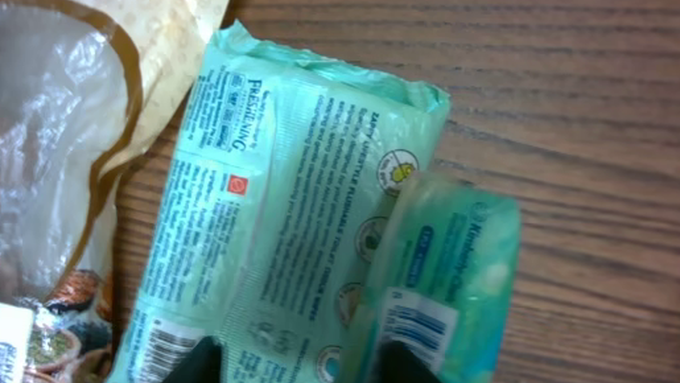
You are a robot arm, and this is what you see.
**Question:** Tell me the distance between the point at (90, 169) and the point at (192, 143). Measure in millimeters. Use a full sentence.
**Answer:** From the point at (90, 169) to the point at (192, 143) it is 34 mm.

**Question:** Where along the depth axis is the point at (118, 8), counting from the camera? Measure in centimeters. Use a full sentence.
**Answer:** Measured from the camera, the point at (118, 8) is 12.7 cm away.

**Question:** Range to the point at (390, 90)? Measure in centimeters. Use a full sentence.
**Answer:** From the lens, the point at (390, 90) is about 12.0 cm away.

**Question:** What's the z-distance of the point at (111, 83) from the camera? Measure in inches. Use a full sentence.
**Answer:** The point at (111, 83) lies at roughly 5.0 in from the camera.

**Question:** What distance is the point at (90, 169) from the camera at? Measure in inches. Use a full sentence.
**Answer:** Looking through the camera, the point at (90, 169) is about 4.9 in away.

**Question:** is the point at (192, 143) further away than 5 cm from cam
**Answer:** Yes

